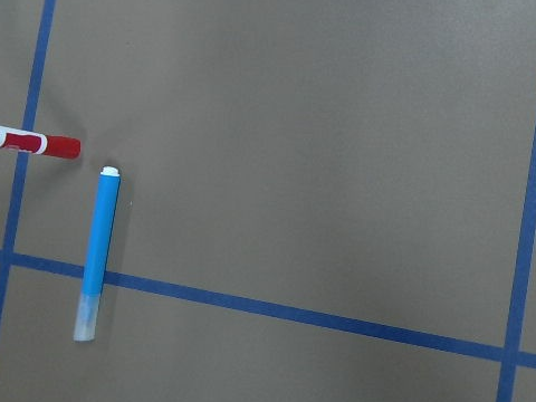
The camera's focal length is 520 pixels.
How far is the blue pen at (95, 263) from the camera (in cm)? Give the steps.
Real size: about 13.6 cm
Edge pixels: (83, 341), (111, 166)
Size in pixels = sqrt((111 - 83)^2 + (341 - 166)^2) = 177 px
Distance from the camera = focal length * real size / size in pixels = 520 * 13.6 / 177 = 40.0 cm
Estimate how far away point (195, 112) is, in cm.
40.7
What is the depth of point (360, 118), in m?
0.389
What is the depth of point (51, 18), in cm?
42.9
